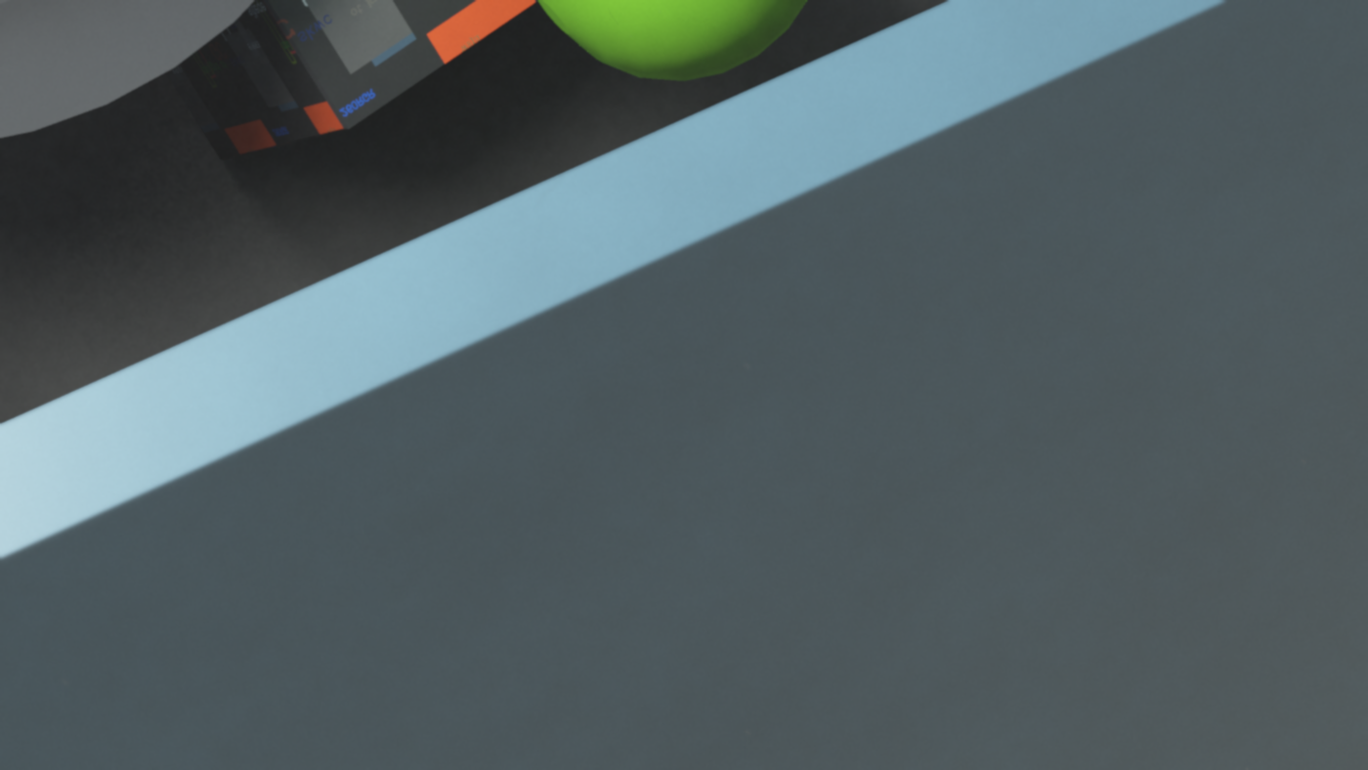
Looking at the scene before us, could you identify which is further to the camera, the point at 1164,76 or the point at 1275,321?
the point at 1275,321

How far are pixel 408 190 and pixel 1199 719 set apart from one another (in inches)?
15.22

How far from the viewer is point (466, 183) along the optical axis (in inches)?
47.84

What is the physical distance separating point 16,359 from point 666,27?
205mm

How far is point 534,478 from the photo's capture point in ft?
2.276

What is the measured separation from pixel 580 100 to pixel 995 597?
1.474 feet

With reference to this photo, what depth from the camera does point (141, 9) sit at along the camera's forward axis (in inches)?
43.21

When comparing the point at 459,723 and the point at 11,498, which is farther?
the point at 459,723

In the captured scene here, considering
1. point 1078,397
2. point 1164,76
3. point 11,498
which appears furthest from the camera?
point 1078,397

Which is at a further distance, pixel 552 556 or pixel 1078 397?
pixel 1078 397

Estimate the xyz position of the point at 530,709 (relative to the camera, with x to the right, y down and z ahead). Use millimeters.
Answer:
(-25, 52, 749)

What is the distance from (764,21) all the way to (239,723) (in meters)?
0.432

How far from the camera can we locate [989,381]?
742mm

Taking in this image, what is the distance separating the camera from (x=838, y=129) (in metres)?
0.677

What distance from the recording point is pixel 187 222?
47.61 inches

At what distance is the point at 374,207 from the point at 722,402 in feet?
1.694

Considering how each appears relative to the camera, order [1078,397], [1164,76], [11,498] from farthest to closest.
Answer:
[1078,397] → [1164,76] → [11,498]

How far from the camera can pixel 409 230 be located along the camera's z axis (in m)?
1.207

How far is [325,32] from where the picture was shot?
112.9cm

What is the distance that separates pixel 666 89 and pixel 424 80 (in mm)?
65

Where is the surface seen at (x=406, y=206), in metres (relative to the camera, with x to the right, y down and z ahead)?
(-0.072, -0.047, 1.211)

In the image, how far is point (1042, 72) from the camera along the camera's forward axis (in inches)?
26.85

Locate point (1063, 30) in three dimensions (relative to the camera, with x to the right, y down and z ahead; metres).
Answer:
(0.056, -0.052, 0.686)
